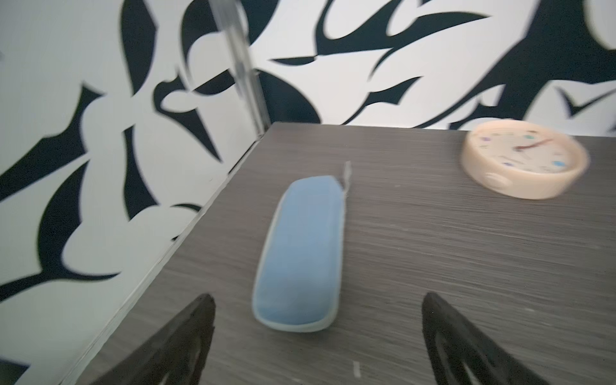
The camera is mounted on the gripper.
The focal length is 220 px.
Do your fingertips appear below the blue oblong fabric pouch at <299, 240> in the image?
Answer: yes
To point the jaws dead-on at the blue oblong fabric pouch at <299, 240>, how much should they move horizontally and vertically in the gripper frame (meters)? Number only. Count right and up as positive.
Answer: (-0.011, -0.058)
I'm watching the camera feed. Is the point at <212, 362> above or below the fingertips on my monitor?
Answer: below
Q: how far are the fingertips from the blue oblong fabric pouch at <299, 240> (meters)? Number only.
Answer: 0.130
